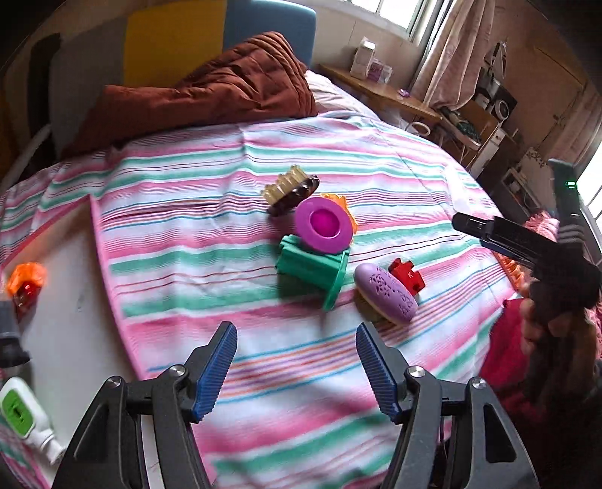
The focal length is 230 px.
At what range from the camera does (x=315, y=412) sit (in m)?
0.148

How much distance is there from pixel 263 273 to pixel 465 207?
414 millimetres

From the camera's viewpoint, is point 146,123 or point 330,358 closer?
point 330,358

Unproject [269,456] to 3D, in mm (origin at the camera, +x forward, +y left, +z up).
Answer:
(121, 18, -137)

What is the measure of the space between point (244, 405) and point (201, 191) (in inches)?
9.01

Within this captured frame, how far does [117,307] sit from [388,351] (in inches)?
8.06

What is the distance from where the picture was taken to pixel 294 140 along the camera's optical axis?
35.4 centimetres

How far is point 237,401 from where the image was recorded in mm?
142

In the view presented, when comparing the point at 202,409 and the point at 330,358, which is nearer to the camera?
the point at 202,409

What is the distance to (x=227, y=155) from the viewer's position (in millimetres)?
296

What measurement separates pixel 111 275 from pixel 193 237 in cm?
9.4

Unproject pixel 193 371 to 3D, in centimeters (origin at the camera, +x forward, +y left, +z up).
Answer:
(7.5, 3.9, -4.1)

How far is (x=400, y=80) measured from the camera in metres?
1.091

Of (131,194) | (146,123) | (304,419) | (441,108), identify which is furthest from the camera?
(441,108)

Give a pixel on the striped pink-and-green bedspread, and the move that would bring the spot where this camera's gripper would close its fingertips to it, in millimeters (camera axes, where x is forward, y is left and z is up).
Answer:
(211,233), offset (90, 85, 65)

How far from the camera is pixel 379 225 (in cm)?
28.6

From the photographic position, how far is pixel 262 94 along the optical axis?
0.371m

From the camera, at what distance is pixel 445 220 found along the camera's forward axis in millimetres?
335
